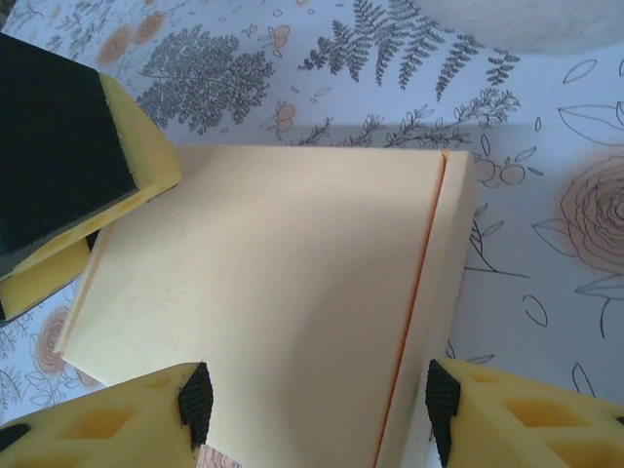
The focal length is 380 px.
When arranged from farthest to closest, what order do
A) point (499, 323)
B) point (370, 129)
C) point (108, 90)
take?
1. point (370, 129)
2. point (499, 323)
3. point (108, 90)

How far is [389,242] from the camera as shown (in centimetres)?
10.8

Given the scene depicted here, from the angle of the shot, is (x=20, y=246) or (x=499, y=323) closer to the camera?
(x=20, y=246)

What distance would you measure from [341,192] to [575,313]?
0.083 metres

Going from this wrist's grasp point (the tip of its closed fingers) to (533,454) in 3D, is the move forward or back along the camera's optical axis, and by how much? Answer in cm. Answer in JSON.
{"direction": "back", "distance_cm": 3.9}

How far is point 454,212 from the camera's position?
104 millimetres

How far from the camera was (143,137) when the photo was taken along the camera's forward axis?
0.366 feet

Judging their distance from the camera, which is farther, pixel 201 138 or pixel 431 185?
pixel 201 138

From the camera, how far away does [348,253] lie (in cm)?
11.3

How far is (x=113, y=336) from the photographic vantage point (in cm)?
14.8

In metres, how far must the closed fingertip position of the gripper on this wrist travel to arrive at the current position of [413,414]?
0.027

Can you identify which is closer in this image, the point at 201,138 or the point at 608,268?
the point at 608,268

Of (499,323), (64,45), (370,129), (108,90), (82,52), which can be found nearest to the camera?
(108,90)

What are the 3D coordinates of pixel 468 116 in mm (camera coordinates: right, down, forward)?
(63, -48, 155)

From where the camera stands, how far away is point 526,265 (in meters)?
0.129

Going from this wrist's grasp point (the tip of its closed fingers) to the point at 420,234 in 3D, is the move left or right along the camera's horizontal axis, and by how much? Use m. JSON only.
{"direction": "right", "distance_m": 0.028}

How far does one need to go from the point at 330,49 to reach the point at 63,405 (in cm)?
19.4

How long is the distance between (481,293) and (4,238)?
0.447 ft

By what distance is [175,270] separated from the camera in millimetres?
144

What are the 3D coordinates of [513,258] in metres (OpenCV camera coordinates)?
(0.069, 0.009, 0.131)

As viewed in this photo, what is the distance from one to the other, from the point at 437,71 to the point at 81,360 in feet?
0.636

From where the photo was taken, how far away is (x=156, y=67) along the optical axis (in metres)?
0.276

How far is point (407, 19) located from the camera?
18.5 cm

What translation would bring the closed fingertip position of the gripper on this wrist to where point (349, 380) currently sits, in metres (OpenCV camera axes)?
(0.008, 0.003, 0.008)

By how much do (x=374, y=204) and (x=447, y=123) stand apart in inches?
2.71

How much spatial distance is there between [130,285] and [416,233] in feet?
0.378

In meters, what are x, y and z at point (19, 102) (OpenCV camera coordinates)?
(-0.070, -0.031, 0.089)
